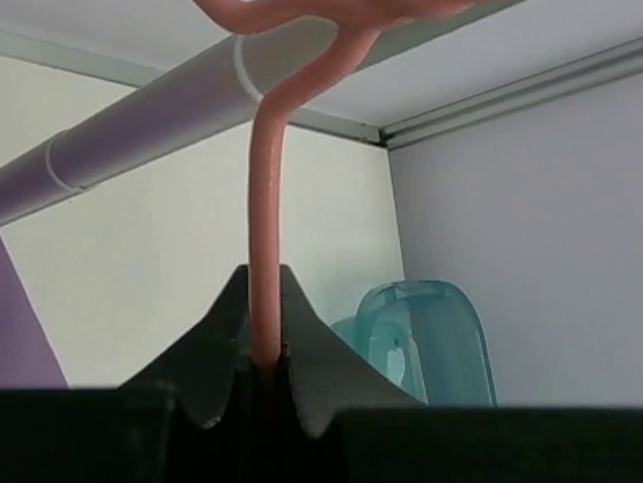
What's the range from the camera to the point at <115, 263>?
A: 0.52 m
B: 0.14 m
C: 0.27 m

A

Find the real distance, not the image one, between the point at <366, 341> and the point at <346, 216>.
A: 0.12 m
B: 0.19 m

B

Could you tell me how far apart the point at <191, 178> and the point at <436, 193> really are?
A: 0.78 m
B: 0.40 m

B

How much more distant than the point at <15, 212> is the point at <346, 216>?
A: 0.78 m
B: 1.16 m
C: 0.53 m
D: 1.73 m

C

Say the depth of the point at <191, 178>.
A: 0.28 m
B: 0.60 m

B

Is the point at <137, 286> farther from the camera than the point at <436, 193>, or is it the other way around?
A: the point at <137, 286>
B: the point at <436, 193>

B

